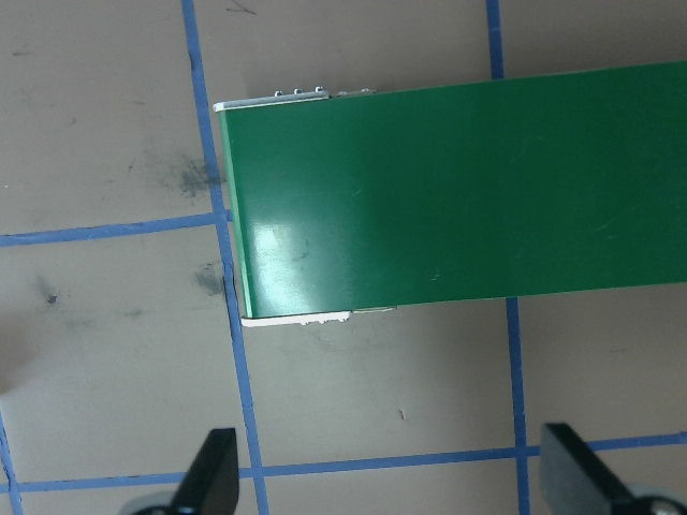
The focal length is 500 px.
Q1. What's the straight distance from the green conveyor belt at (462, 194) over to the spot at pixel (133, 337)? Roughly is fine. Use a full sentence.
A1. The estimated distance from the spot at pixel (133, 337) to the green conveyor belt at (462, 194) is 0.31 metres.

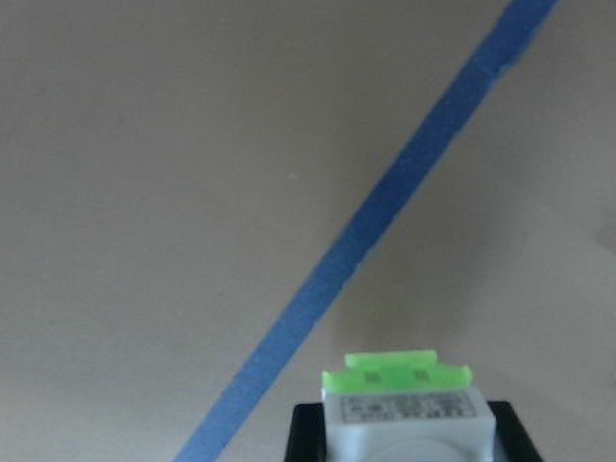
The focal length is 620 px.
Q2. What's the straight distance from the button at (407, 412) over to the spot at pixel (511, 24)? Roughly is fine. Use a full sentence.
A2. The estimated distance from the spot at pixel (511, 24) to the button at (407, 412) is 0.10 metres.

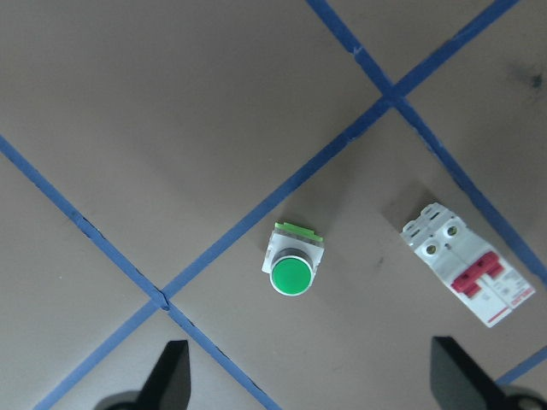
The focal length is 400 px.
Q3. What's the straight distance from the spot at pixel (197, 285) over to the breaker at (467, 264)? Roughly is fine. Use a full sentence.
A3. The estimated distance from the breaker at (467, 264) to the spot at pixel (197, 285) is 0.19 metres.

